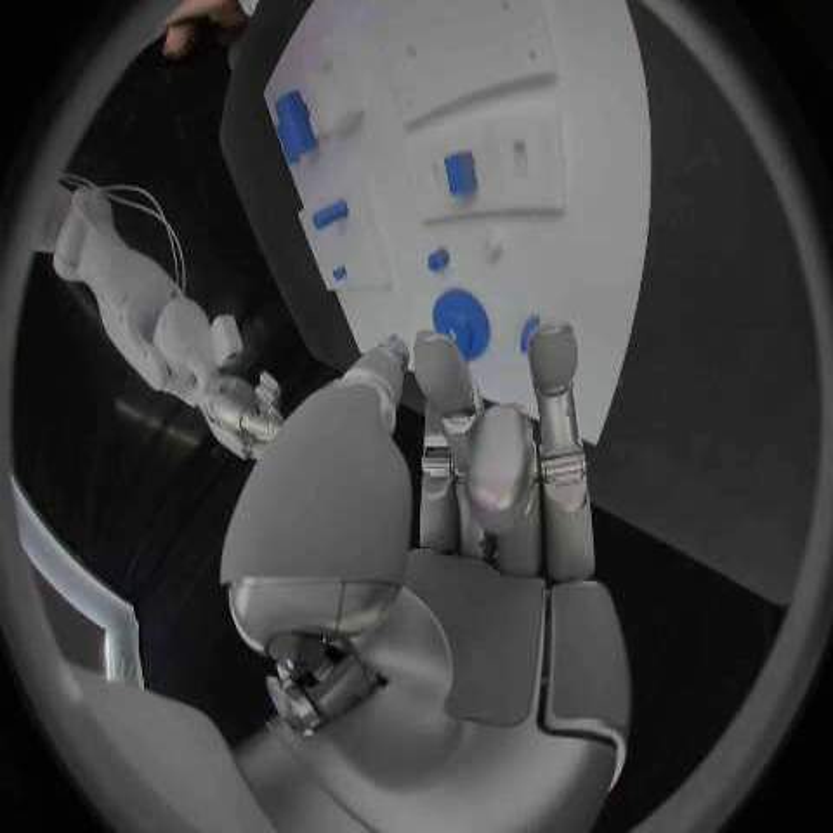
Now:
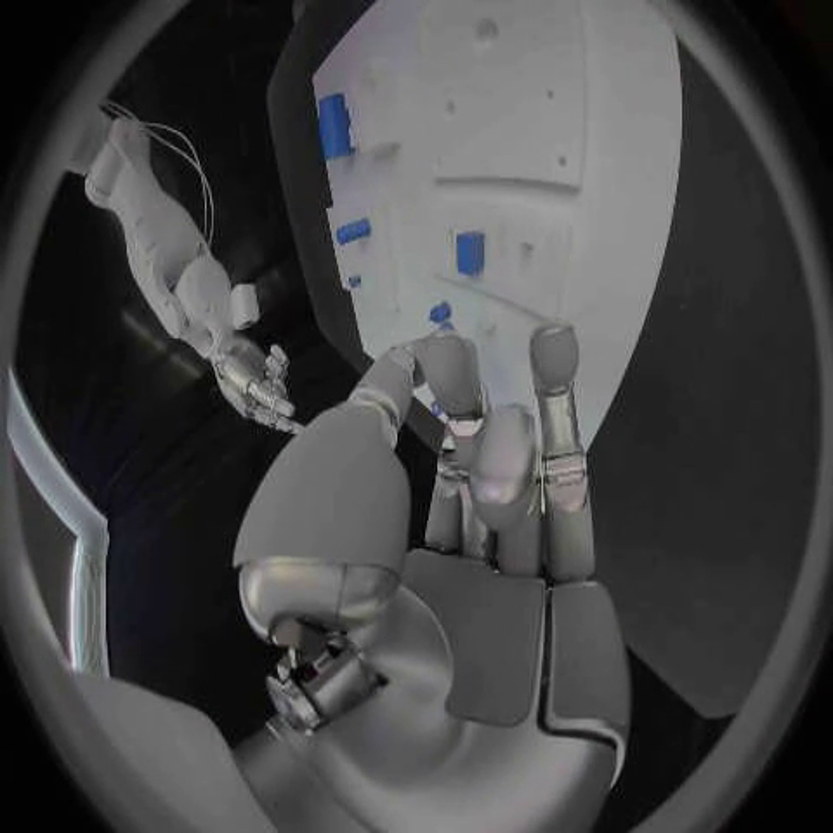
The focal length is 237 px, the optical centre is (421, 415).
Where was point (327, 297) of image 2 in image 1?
[311, 308]
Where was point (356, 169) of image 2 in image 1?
[323, 157]
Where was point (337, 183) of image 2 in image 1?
[305, 182]
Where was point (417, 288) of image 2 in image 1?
[408, 249]
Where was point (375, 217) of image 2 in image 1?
[351, 195]
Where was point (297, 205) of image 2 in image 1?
[267, 232]
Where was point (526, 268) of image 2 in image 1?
[522, 167]
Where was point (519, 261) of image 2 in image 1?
[513, 163]
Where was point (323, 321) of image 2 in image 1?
[314, 343]
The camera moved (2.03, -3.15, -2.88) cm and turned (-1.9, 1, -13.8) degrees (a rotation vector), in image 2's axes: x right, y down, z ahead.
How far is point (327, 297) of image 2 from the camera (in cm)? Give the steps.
Match in image 1: (311, 308)
Lens distortion: too large to triangulate
Estimated depth ≈ 50.3 cm
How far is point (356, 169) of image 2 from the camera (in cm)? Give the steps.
Match in image 1: (323, 157)
Lens distortion: too large to triangulate
Estimated depth ≈ 20.9 cm
